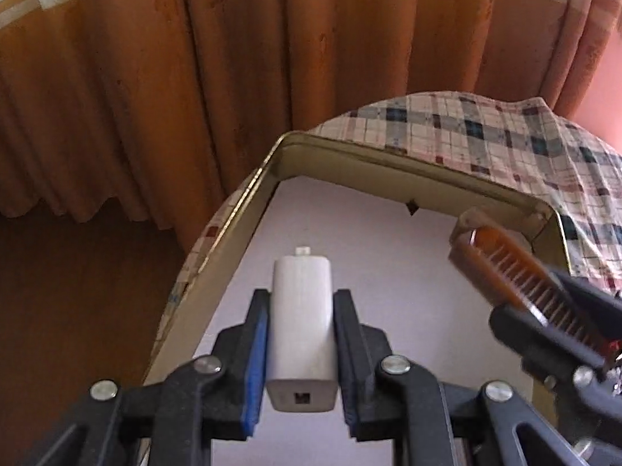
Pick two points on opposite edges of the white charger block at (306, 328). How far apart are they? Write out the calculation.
Actual size ≈ 1.9 cm
Edges: (269, 330), (333, 328)
Apparent size = √((333 - 269)² + (330 - 328)²) = 64 px
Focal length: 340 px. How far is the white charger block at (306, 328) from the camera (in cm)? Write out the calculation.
Depth = focal length · actual size / apparent size = 340 · 1.9 / 64 = 10.1 cm
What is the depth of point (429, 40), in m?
0.52
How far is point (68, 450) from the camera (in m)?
0.05
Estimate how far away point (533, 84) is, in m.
0.52
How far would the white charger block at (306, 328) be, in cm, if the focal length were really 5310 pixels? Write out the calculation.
Depth = focal length · actual size / apparent size = 5310 · 1.9 / 64 = 157.6 cm
